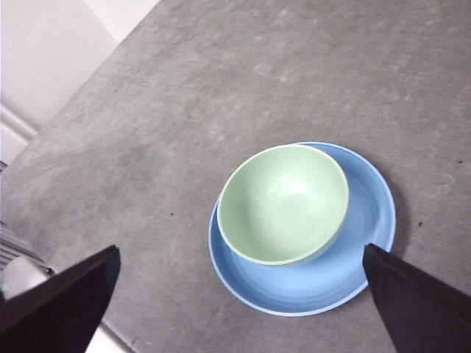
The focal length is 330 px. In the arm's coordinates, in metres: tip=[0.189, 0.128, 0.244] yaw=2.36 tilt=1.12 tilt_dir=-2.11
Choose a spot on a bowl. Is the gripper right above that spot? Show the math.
Bowl: at (283, 204)
Where the gripper would land: below the picture
Gap right in the picture: about -0.044 m
Gap up in the picture: about 0.168 m
Picture right, in the arm's axes = (cos(yaw), sin(yaw)) = (cos(2.36), sin(2.36)) = (-0.710, 0.704)
Picture up, in the arm's axes = (-sin(yaw), cos(yaw)) = (-0.704, -0.710)
Move = gap right * picture right + gap up * picture up = -0.044 * (-0.710, 0.704) + 0.168 * (-0.704, -0.710) = (-0.087, -0.150) m
New position = tip + move = (0.189, 0.128) + (-0.087, -0.150) = (0.102, -0.022) m
Distance to move = sqrt((-0.087)^2 + (-0.150)^2) = 0.173 m
Lined up (within 0.02 m)? 0.173 >= 0.02, so no
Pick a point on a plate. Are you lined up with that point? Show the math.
Plate: at (372, 221)
Where the gripper would land: below the picture
Gap right in the picture: about 0.045 m
Gap up in the picture: about 0.124 m
Picture right, in the arm's axes = (cos(yaw), sin(yaw)) = (cos(2.36), sin(2.36)) = (-0.710, 0.704)
Picture up, in the arm's axes = (-sin(yaw), cos(yaw)) = (-0.704, -0.710)
Move = gap right * picture right + gap up * picture up = 0.045 * (-0.710, 0.704) + 0.124 * (-0.704, -0.710) = (-0.119, -0.056) m
New position = tip + move = (0.189, 0.128) + (-0.119, -0.056) = (0.070, 0.072) m
Distance to move = sqrt((-0.119)^2 + (-0.056)^2) = 0.132 m
Lined up (within 0.02 m)? 0.132 >= 0.02, so no
